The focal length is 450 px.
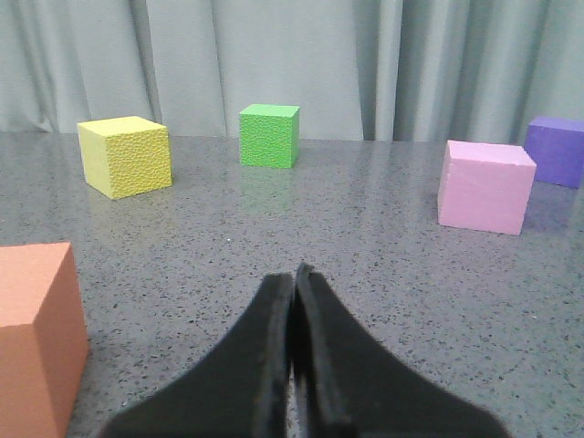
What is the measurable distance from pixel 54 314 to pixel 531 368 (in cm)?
22.1

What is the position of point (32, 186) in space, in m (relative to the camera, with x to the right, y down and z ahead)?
(-0.253, -0.012, 0.438)

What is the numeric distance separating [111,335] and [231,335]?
0.183 meters

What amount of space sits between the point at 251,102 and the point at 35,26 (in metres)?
0.297

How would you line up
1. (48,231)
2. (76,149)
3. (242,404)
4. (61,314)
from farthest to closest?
1. (76,149)
2. (48,231)
3. (61,314)
4. (242,404)

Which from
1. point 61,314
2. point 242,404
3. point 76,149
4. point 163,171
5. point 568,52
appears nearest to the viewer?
point 242,404

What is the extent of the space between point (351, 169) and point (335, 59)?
17.7 centimetres

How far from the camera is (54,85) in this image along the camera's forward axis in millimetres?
615

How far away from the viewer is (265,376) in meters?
0.069

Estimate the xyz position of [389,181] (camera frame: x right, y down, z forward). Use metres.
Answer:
(0.104, -0.019, 0.481)

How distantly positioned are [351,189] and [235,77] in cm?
26.4

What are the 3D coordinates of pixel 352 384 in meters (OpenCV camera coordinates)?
(0.009, 0.028, 0.067)

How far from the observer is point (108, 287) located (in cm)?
28.1

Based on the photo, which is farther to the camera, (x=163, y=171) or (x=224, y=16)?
(x=224, y=16)

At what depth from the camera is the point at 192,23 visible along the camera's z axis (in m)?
0.581

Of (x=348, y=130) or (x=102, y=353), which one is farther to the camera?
(x=348, y=130)

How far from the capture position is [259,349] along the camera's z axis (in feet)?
0.255

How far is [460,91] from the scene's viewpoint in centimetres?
65.5

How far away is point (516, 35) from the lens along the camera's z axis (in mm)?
602

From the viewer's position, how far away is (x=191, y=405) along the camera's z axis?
60 millimetres

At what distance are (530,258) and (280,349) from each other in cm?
30.4

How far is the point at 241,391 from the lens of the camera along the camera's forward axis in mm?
64

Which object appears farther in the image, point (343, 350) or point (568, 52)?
point (568, 52)
